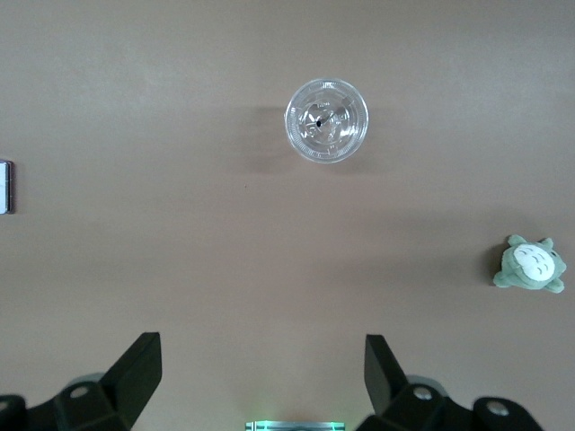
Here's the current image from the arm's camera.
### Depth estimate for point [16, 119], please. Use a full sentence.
Point [16, 119] lies at roughly 21.3 inches from the camera.

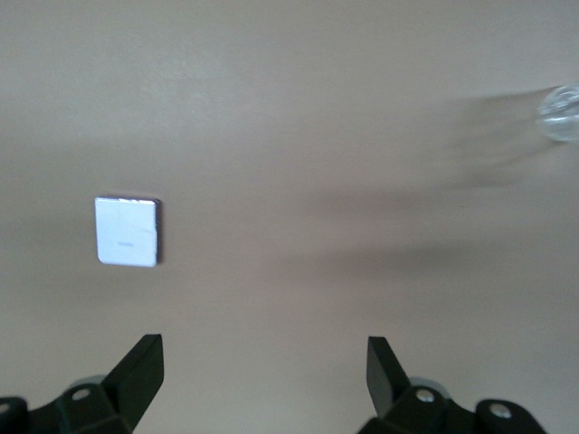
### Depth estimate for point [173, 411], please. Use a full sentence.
Point [173, 411] lies at roughly 20.5 inches from the camera.

